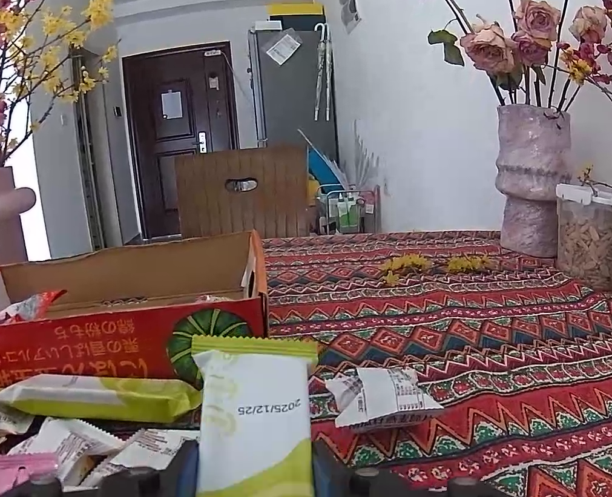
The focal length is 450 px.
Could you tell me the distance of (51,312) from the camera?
1.541 ft

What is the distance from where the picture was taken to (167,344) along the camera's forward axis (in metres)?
0.281

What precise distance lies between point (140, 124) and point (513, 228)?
4.669m

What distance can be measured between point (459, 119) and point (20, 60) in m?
1.097

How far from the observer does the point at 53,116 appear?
2.818 m

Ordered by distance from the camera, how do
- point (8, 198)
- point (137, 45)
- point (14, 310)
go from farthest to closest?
point (137, 45), point (8, 198), point (14, 310)

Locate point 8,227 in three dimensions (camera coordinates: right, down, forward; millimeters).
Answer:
(-440, -52, 573)

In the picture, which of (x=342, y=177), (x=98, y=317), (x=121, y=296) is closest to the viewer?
(x=98, y=317)

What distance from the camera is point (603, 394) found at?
267 millimetres

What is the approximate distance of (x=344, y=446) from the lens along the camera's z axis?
0.772 feet

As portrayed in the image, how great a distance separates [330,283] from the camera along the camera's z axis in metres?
0.531

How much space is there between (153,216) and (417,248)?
14.935ft

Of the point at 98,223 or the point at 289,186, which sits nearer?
the point at 289,186

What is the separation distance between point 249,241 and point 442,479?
348mm

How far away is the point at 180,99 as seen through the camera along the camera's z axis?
463.5 cm

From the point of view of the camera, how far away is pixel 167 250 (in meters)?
0.487

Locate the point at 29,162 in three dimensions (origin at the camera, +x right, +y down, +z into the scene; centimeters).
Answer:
(-174.4, -64.9, 251.0)

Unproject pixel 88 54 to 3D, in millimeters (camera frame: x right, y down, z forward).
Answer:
(-1885, -1892, 3543)

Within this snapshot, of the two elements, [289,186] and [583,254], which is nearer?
[583,254]

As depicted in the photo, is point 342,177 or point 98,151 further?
point 98,151

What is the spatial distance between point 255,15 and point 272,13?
4.561 ft

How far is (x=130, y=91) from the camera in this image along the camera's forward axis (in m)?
4.487

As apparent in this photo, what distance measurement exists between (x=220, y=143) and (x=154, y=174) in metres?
0.808
